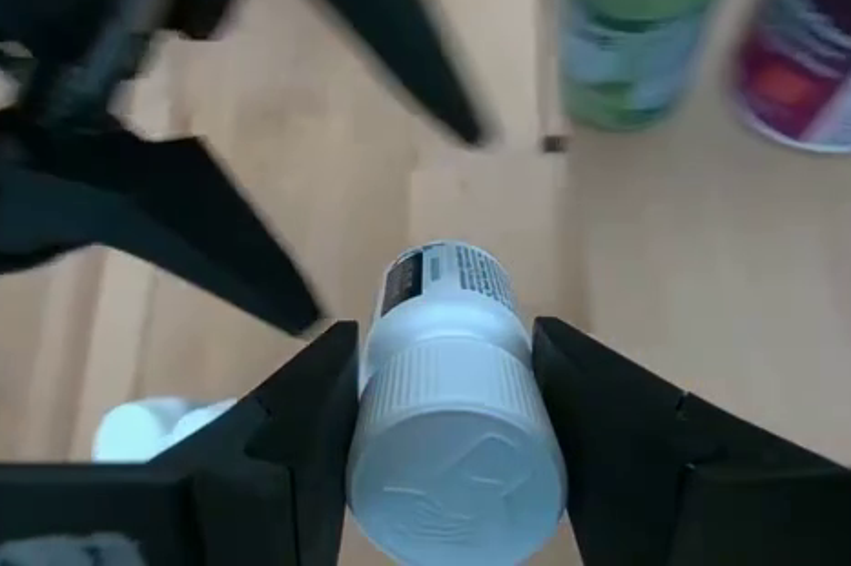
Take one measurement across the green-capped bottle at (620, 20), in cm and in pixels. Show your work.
Real size ≈ 4.2 cm
Edges: (560, 20), (706, 20)
Apparent size = 706 - 560 = 146 px
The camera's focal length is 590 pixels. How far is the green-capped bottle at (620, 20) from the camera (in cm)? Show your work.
Depth = focal length × real size / apparent size = 590 × 4.2 / 146 = 17.0 cm
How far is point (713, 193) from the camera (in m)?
0.209
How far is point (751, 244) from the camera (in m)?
0.200
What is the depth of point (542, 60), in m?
0.409
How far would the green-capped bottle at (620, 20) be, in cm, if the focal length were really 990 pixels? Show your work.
Depth = focal length × real size / apparent size = 990 × 4.2 / 146 = 28.5 cm
